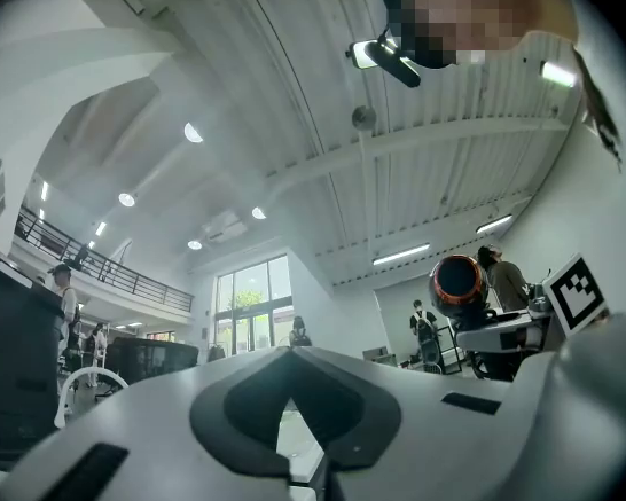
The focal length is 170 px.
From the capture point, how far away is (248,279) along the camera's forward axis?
20.788 feet

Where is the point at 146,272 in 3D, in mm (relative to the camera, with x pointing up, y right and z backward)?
(-705, -5885, -4478)

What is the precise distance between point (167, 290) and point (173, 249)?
5.596 feet

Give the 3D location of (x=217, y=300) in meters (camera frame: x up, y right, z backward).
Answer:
(-2.032, -3.849, -6.142)

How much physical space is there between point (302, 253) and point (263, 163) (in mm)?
1526

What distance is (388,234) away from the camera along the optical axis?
10.343 feet

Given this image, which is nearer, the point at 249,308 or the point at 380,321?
the point at 380,321

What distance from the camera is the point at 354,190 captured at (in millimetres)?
2149

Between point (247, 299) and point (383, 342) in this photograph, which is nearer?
point (383, 342)

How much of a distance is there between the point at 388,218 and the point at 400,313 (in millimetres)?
2862

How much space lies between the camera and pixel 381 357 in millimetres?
3305

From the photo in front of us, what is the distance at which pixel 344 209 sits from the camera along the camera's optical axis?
240.0cm

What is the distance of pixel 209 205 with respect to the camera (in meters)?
4.632

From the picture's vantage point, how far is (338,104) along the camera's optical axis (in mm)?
1263

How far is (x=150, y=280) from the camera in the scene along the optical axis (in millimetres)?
4502

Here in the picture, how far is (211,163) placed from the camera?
11.875 feet

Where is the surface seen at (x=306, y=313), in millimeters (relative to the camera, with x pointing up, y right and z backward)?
(-1849, -167, -4842)

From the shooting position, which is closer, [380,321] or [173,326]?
[380,321]

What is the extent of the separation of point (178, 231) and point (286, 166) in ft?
18.373

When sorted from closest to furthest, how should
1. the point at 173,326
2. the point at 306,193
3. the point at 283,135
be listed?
the point at 283,135
the point at 306,193
the point at 173,326

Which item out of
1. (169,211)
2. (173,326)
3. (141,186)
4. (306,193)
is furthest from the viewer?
(173,326)

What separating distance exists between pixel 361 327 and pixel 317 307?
136.4 cm

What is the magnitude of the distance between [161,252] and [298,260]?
18.200 feet
